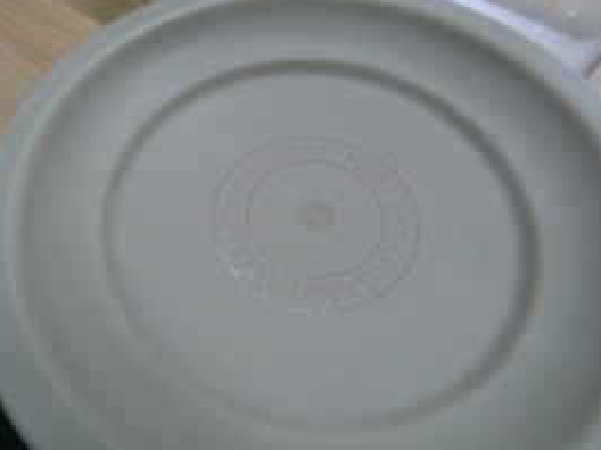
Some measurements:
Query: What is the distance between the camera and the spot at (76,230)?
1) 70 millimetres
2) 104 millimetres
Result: 1
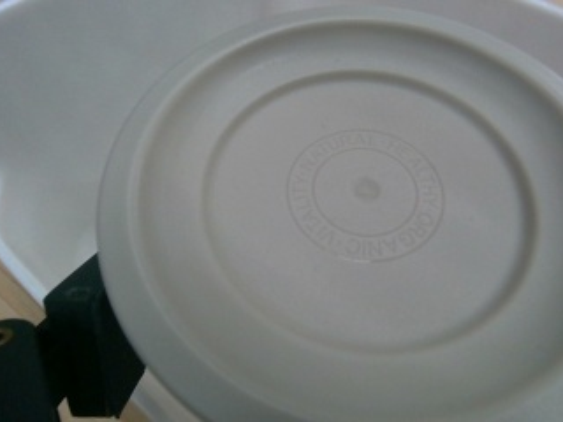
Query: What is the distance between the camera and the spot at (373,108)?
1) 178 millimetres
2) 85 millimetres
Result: 2
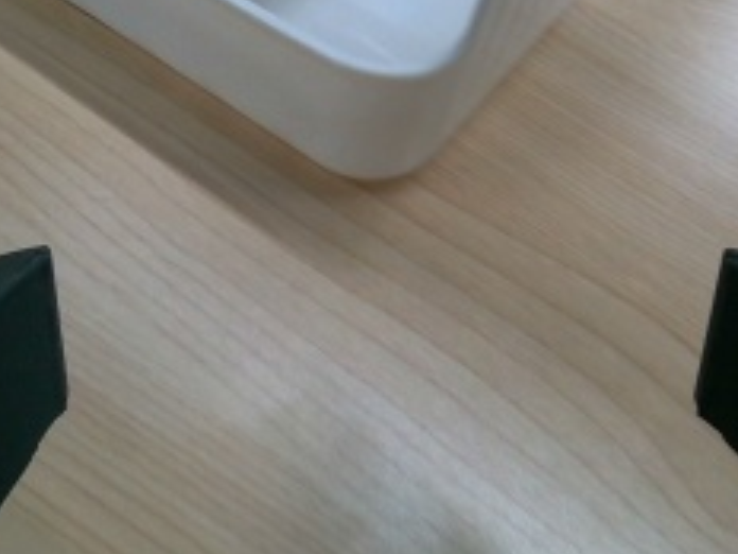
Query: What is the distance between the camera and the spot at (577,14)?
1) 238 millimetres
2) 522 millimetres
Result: 1
